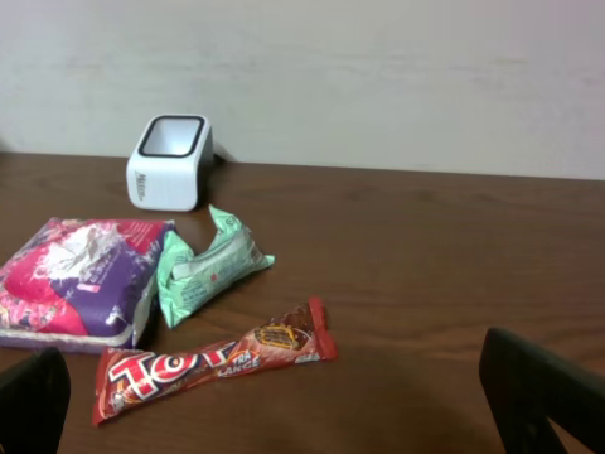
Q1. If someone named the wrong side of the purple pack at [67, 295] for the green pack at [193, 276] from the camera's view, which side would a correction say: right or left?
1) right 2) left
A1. 1)

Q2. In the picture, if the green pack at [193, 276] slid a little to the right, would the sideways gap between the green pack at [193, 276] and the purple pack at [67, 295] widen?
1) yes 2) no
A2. 1)

